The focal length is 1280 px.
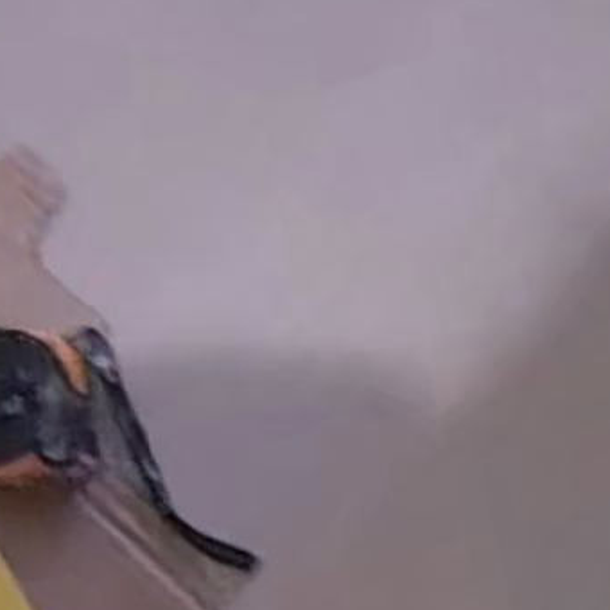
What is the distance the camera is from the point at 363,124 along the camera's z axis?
535 mm

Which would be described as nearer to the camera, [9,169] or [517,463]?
[517,463]

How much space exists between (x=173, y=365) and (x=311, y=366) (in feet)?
0.19

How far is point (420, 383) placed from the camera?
510mm

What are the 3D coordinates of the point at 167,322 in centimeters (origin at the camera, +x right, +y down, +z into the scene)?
(-5.5, 0.7, 53.3)

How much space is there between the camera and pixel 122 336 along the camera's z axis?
1.759 ft

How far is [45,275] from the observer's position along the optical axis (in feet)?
1.80

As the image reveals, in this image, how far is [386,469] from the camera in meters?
0.51

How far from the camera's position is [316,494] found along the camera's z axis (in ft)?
1.67

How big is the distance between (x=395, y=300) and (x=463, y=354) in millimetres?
35

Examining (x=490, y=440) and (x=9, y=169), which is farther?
(x=9, y=169)

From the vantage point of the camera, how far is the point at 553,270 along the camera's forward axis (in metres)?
0.52

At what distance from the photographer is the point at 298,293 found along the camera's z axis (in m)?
0.53

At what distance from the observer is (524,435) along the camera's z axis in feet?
1.65

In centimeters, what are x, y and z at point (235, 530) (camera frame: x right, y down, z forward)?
(-2.6, 8.9, 51.4)

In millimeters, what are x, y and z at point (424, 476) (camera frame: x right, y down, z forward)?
(47, 68, 505)

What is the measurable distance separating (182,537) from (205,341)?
0.08m

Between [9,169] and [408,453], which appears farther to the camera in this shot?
[9,169]

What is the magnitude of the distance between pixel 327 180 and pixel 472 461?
13.1 centimetres

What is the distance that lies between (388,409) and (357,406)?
0.01 metres

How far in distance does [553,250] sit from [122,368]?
0.599ft
